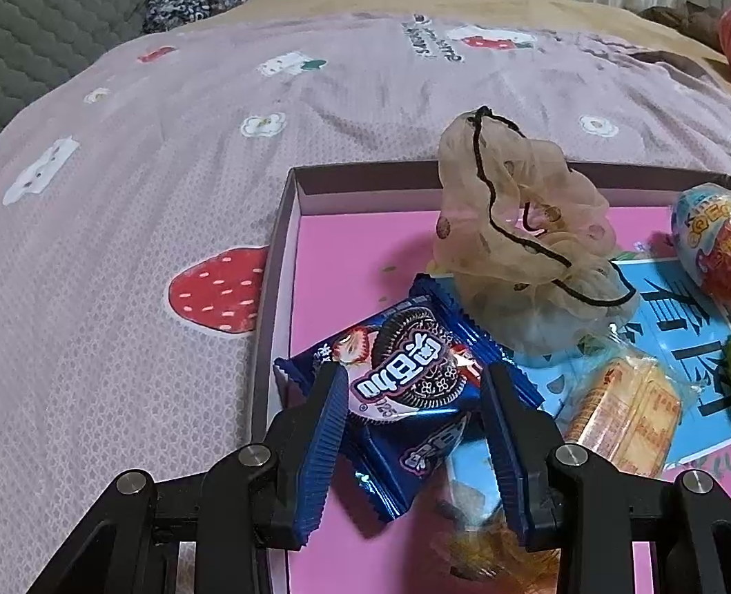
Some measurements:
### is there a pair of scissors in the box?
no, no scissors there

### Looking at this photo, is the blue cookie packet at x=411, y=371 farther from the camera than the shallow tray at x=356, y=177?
Nope

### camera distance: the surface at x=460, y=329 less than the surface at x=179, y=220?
Yep

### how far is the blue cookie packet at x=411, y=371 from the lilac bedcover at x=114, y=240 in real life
About 19.1 cm

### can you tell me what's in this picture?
a black gripper is reaching over a shallow pink-bottomed box holding a blue cookie packet, a sheer beige scrunchie and other wrapped snacks, all on a pale patterned bedcover.

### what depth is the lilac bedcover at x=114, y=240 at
About 22.0 cm

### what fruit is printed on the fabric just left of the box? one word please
strawberry

